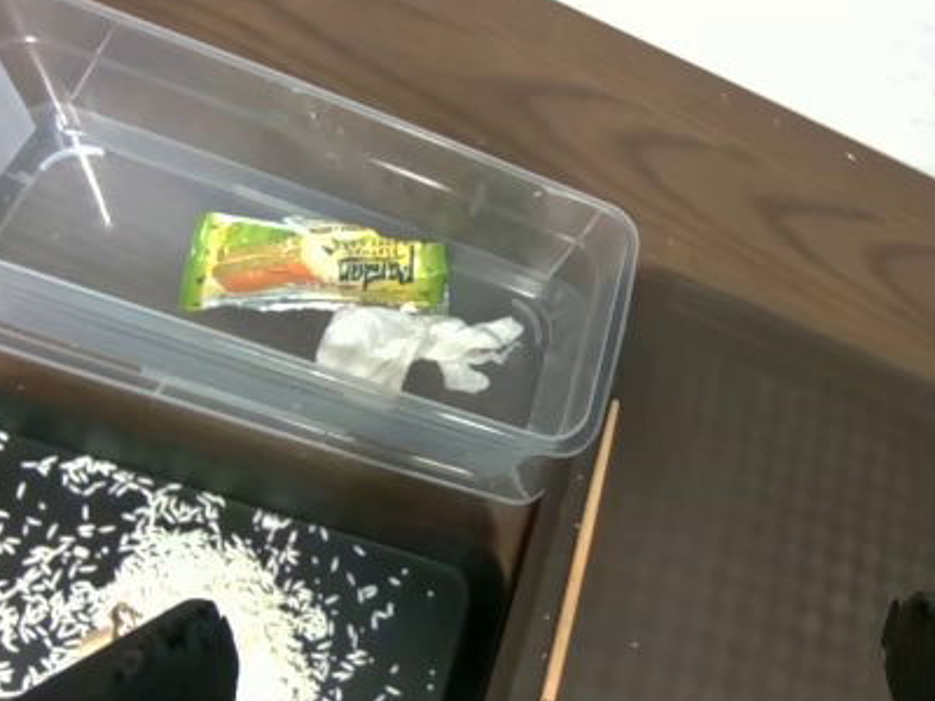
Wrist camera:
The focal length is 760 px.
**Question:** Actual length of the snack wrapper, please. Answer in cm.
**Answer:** 13.4 centimeters

